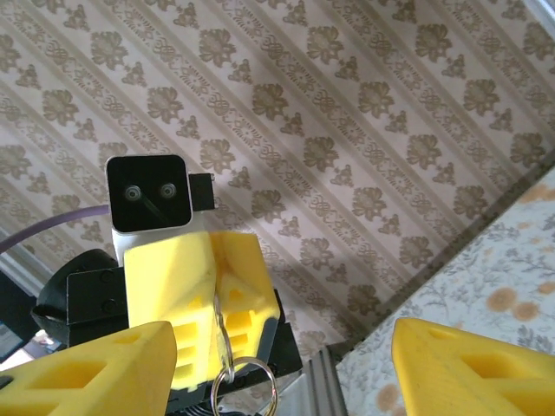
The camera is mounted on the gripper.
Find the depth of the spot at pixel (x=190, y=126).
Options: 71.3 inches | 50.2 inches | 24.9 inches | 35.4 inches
24.9 inches
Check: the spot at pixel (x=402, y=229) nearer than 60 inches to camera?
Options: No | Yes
Yes
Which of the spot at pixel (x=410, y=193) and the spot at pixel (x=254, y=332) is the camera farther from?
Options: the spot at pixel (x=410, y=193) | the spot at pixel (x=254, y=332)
the spot at pixel (x=410, y=193)
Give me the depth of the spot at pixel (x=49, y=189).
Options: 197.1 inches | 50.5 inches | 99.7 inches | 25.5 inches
25.5 inches
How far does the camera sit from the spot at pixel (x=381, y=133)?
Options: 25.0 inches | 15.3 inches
25.0 inches
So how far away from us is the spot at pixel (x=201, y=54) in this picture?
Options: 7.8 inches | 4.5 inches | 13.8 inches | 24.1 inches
24.1 inches
